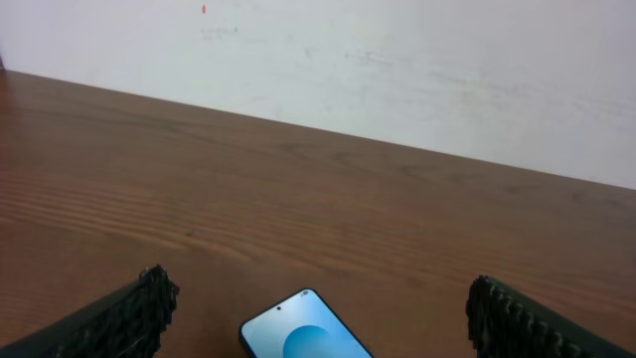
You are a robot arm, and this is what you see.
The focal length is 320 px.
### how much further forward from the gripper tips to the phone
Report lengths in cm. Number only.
10.5

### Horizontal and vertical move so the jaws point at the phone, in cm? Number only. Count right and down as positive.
(-1.6, 14.6)

